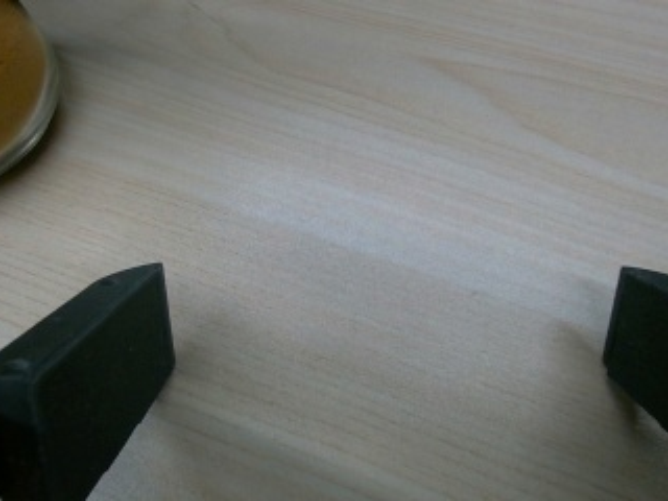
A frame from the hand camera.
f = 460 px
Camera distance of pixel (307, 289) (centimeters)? 8.2 cm
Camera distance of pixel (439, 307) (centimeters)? 8.0 cm
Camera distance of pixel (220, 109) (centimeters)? 10.3 cm
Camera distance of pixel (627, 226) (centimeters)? 8.7 cm
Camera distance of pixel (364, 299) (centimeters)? 8.1 cm
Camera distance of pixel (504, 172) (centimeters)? 9.4 cm
